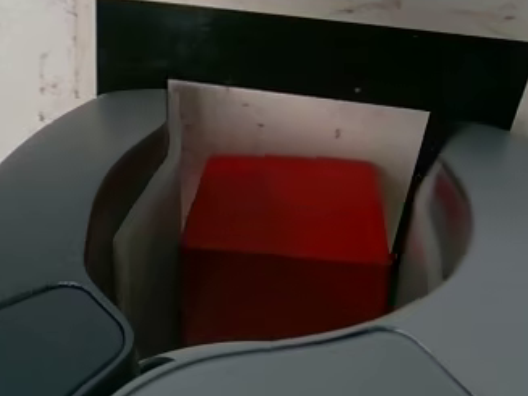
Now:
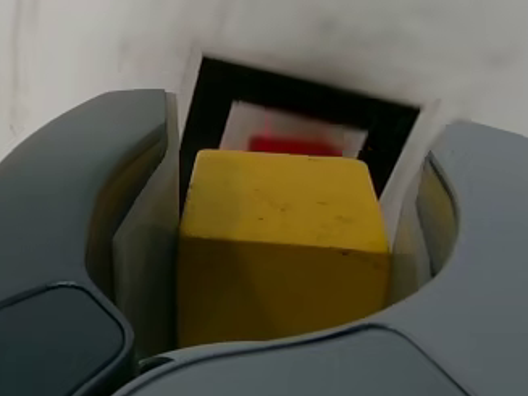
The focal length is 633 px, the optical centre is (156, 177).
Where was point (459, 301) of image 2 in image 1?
on the gripper
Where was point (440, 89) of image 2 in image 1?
out of view
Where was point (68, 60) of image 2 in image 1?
out of view
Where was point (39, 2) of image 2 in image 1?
out of view
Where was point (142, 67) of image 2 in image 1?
[0, 33]
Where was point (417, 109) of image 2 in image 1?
out of view
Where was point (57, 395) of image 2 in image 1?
on the gripper
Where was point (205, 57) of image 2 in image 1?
out of view
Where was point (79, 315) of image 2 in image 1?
on the gripper
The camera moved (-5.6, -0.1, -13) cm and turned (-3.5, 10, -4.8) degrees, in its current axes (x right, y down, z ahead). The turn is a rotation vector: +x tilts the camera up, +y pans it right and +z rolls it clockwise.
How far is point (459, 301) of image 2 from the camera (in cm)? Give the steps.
Match in image 1: it moves with the camera, so can't triangulate
Depth ~ 6.7 cm
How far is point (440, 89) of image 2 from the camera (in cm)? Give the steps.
Match in image 1: out of view, so can't triangulate
Depth ~ 26.7 cm
